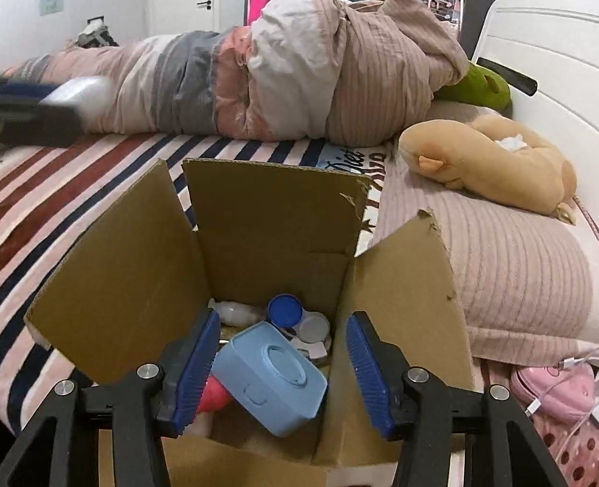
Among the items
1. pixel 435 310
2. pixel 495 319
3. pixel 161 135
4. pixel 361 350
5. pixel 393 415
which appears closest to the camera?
pixel 393 415

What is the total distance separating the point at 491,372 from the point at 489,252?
13.6 centimetres

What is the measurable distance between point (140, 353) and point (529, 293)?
0.355m

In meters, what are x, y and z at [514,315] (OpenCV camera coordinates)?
(0.221, 0.073, 0.236)

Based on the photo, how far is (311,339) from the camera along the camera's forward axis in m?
0.261

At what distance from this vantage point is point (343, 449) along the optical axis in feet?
0.395

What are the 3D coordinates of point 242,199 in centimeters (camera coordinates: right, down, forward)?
(-4.0, -3.1, 20.7)

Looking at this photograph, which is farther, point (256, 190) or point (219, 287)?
point (219, 287)

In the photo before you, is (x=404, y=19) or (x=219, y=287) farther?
(x=404, y=19)

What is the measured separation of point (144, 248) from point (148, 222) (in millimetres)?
18

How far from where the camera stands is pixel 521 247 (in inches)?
10.36

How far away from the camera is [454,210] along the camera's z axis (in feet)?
1.074

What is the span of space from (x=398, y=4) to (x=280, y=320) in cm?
65.5

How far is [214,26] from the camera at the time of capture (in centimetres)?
243.0

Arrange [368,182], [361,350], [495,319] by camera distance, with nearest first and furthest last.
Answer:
[361,350] < [368,182] < [495,319]

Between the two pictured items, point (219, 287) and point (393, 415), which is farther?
point (219, 287)

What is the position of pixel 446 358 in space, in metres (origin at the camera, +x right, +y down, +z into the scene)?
(0.066, 0.050, 0.111)

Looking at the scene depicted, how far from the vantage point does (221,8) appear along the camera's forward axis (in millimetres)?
2280

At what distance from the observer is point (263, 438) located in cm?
21.3

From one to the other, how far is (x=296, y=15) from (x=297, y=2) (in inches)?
1.78

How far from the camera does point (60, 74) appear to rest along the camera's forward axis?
1.579ft

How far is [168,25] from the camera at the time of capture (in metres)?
2.435

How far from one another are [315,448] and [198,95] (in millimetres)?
634
